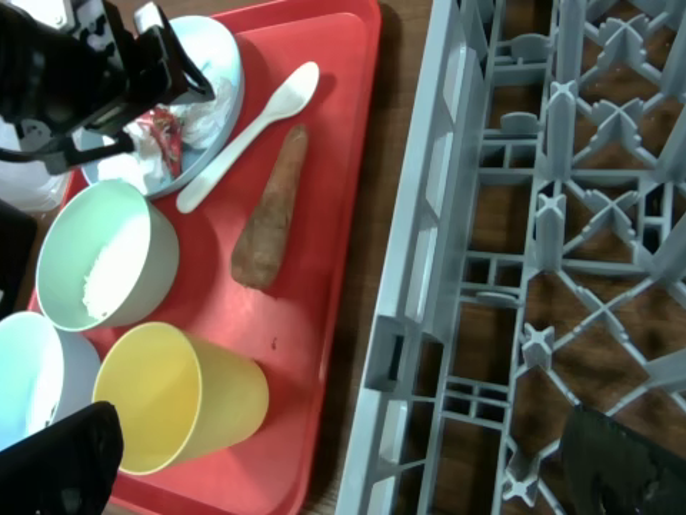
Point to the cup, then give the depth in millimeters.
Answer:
(175, 394), 294 millimeters

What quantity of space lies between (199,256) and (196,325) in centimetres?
5.4

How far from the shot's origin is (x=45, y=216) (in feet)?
1.504

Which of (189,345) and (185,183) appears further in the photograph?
(185,183)

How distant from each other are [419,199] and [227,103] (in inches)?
9.37

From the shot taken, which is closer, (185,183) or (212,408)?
(212,408)

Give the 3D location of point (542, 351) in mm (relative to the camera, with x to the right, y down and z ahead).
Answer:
(75, 35, 174)

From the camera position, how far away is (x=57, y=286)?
37.0 cm

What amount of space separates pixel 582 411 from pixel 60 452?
9.3cm

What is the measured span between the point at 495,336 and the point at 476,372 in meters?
0.022

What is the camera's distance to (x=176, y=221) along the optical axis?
381 millimetres

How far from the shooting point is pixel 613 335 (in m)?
0.230

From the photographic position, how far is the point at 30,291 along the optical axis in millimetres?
436

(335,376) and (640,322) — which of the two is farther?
(335,376)

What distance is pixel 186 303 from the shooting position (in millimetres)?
352

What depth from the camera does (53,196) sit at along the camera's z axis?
0.451 m

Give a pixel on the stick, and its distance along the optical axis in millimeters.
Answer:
[270,228], 311 millimeters

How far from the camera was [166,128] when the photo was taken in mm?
366

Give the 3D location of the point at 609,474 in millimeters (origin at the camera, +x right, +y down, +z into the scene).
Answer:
(46, 37, 79)
